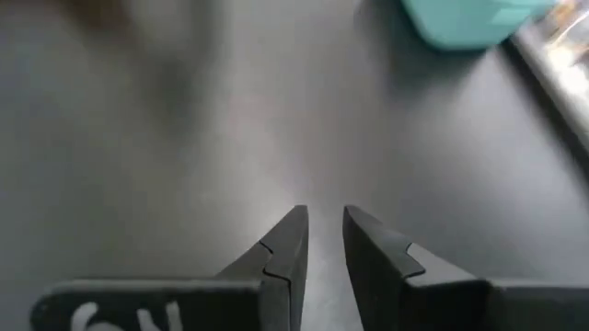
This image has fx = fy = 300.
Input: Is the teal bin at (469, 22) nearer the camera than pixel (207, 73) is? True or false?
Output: false
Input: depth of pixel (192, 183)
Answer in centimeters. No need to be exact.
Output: around 22cm
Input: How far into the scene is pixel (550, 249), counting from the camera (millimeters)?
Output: around 264mm
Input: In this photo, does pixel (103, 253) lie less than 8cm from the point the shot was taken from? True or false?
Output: false
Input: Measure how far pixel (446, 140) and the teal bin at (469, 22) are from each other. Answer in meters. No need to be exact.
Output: around 0.13m
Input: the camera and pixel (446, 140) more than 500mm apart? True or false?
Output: false
